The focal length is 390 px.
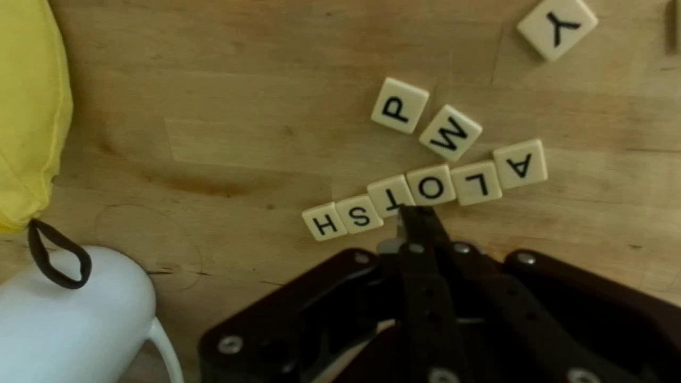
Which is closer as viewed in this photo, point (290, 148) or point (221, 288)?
point (290, 148)

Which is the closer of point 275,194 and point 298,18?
point 298,18

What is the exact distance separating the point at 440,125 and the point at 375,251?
0.079m

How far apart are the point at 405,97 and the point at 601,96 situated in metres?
0.073

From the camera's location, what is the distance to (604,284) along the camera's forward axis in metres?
0.107

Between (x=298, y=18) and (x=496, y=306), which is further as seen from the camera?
(x=298, y=18)

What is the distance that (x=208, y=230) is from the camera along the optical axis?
221 millimetres

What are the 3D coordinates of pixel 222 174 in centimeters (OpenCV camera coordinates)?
(-6.1, -1.0, 19.8)

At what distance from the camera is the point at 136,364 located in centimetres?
31.3

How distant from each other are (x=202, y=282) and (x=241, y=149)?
0.103 metres

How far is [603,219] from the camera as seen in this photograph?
0.574 feet

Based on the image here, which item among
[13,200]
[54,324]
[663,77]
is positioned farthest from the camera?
[54,324]

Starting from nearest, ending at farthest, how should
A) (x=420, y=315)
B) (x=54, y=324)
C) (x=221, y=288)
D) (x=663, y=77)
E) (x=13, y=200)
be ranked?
(x=420, y=315), (x=663, y=77), (x=13, y=200), (x=54, y=324), (x=221, y=288)

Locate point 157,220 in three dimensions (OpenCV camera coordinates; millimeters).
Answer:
(-106, 15, 223)

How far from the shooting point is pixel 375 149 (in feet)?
0.577

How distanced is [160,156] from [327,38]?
10.6 cm

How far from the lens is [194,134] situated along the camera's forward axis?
18.8 centimetres

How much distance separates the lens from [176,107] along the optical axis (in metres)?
0.182

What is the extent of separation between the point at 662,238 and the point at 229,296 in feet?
0.760

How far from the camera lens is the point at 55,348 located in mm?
184

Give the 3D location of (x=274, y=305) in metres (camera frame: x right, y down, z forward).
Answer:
(-0.017, 0.028, 0.098)

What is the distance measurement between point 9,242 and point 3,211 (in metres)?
0.123

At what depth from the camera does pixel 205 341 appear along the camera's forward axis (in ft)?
0.282
